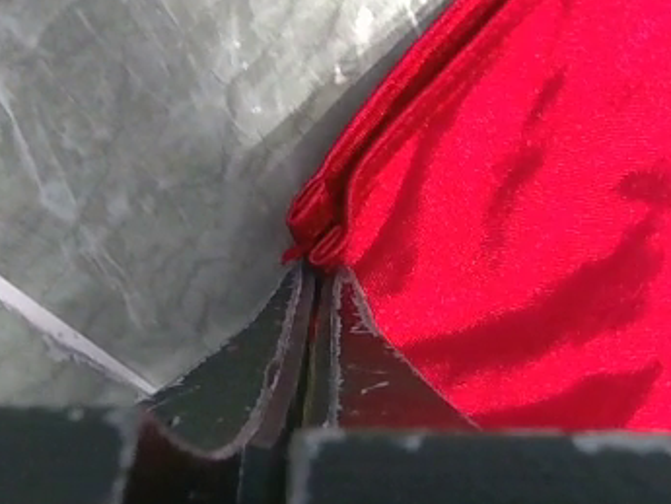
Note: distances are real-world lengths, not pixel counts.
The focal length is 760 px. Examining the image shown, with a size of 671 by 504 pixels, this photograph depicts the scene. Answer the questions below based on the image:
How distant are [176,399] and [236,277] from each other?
0.216ft

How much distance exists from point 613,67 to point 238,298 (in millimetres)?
107

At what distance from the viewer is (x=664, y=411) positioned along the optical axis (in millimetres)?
238

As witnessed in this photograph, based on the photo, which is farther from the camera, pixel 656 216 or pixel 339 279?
pixel 656 216

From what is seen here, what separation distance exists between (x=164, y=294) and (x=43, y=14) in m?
0.053

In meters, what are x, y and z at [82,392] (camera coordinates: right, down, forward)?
(-0.045, 0.025, 0.139)

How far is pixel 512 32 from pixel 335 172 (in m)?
0.052

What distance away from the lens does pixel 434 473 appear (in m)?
0.033

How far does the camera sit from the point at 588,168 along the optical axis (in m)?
0.188

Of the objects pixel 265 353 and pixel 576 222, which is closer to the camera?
pixel 265 353

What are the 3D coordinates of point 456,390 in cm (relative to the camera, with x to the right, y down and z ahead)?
(2.9, 3.3, 18.6)

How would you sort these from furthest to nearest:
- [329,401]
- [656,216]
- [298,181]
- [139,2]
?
[656,216]
[298,181]
[139,2]
[329,401]

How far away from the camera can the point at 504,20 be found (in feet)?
0.520

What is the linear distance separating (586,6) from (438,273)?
71mm

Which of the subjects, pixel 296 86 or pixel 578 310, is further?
pixel 578 310

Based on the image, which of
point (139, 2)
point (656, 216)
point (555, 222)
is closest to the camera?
point (139, 2)

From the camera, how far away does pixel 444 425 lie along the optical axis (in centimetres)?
7.9

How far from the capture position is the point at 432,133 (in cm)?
15.9

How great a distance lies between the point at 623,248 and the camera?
20.5 centimetres

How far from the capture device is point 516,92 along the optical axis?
0.168 m

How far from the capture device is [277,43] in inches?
5.37

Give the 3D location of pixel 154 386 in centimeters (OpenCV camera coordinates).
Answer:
(-3.4, 2.5, 14.7)
